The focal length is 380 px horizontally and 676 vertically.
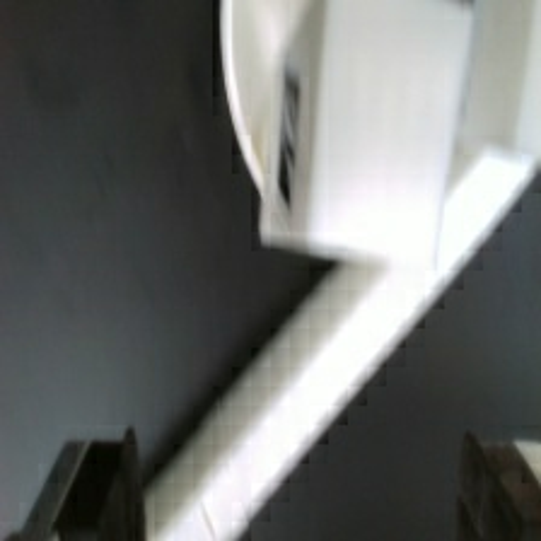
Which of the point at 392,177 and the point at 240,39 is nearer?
the point at 392,177

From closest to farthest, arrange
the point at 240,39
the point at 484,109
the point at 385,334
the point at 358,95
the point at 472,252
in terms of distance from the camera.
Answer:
the point at 358,95 → the point at 484,109 → the point at 240,39 → the point at 385,334 → the point at 472,252

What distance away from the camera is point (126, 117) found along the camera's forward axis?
0.17 metres

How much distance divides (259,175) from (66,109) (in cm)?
8.8

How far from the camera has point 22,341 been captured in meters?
0.18

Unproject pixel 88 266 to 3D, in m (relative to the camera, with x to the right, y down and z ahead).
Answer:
(-0.088, 0.000, 0.180)

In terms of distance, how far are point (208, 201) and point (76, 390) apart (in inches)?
3.30

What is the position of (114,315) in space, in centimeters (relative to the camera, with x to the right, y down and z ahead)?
(-7.8, 1.3, 18.6)

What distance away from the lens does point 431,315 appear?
218 millimetres

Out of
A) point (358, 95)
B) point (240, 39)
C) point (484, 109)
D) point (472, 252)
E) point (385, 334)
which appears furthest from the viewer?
point (472, 252)

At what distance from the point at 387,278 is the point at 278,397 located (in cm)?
5.9

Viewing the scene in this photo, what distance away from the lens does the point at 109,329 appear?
0.19 m

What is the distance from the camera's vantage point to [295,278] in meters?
0.20

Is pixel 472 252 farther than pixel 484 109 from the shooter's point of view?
Yes

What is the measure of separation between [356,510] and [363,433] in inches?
1.14

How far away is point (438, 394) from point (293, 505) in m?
0.09

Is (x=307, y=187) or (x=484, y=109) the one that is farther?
(x=484, y=109)

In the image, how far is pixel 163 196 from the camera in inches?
7.15

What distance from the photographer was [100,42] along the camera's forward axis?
16.6 centimetres

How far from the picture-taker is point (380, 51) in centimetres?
8.5

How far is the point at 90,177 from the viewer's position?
174mm

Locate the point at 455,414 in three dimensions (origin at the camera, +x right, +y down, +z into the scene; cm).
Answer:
(11.0, 5.1, 23.2)
